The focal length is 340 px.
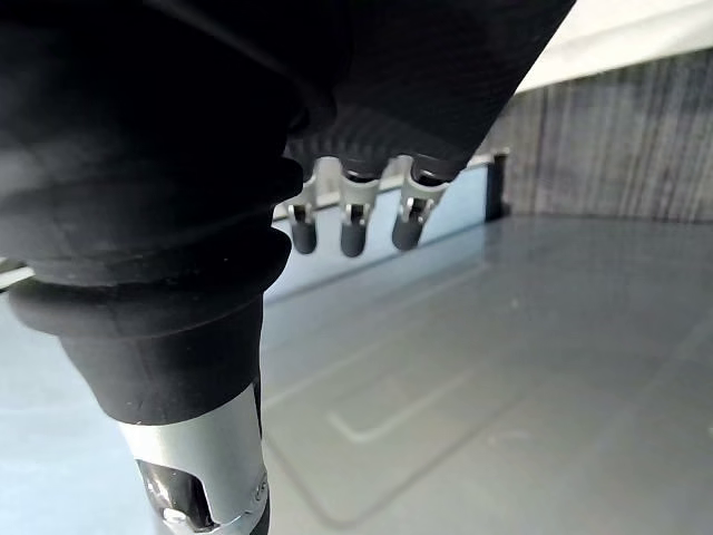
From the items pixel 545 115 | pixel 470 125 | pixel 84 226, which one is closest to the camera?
pixel 84 226

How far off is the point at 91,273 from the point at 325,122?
53 mm

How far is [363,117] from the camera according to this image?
8.1 centimetres

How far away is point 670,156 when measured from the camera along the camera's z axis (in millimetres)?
515

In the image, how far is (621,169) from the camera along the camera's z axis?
57.4cm

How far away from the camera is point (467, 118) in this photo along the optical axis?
87mm

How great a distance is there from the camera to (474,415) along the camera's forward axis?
24.7 cm

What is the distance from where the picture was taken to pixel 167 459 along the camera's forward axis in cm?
6.5

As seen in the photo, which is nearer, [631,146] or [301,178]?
[301,178]

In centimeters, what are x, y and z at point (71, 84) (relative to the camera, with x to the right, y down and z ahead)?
(-3.1, -2.2, 3.7)

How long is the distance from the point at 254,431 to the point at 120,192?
0.06 meters

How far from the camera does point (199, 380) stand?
0.06 metres

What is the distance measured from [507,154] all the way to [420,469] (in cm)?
71.6

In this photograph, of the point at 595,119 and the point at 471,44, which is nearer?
the point at 471,44

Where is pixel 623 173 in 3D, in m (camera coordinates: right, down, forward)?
(0.470, -0.182, 0.574)

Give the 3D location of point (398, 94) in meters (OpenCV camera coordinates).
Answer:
(0.011, -0.041, 0.074)

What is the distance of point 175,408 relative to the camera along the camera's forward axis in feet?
0.20

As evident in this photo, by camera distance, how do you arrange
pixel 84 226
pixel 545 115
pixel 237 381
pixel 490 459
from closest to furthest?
pixel 84 226, pixel 237 381, pixel 490 459, pixel 545 115

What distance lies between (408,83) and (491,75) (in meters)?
0.02

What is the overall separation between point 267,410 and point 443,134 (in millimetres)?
269

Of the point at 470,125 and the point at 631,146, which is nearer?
the point at 470,125

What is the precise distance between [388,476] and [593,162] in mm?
661

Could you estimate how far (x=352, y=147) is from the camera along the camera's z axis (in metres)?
0.10
